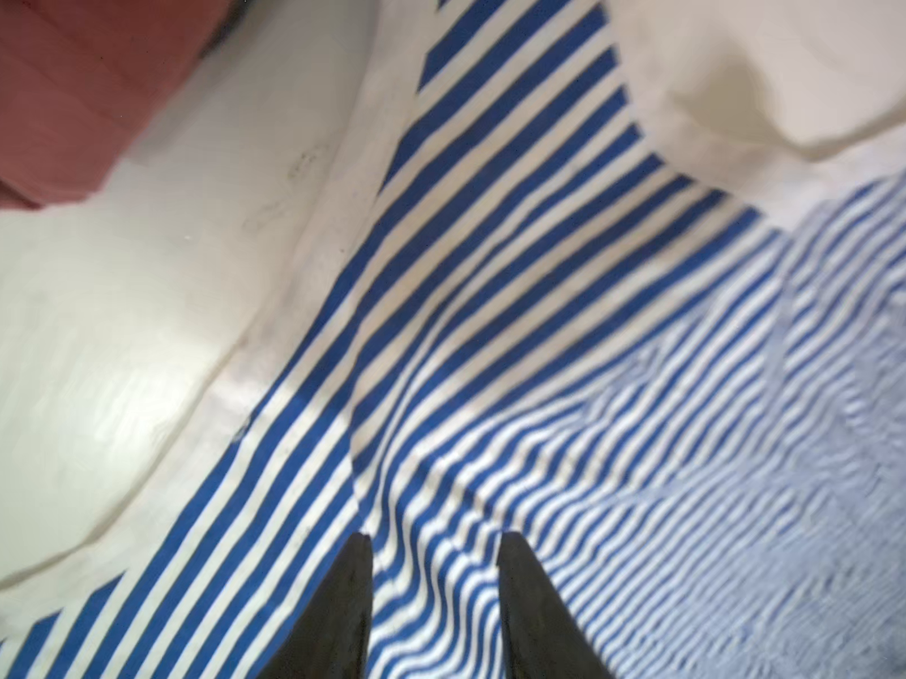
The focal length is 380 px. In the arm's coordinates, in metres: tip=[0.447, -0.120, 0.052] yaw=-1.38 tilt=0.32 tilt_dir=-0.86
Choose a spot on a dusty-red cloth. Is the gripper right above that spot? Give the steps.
Dusty-red cloth: at (25, 102)
Going straight down, the gripper lands at: (408, 466)
Offset right in the picture ≈ -0.062 m
Offset up in the picture ≈ 0.091 m
Picture right, in the arm's axes = (cos(yaw), sin(yaw)) = (cos(-1.38), sin(-1.38)) = (0.190, -0.982)
Picture up, in the arm's axes = (-sin(yaw), cos(yaw)) = (0.982, 0.190)
Move = offset right × picture right + offset up × picture up = -0.062 × (0.190, -0.982) + 0.091 × (0.982, 0.190) = (0.078, 0.078) m
New position = tip + move = (0.447, -0.120) + (0.078, 0.078) = (0.525, -0.042) m
Length of the move = √(0.078² + 0.078²) = 0.110 m
Lined up (within 0.02 m)? 0.110 ≥ 0.02, so no
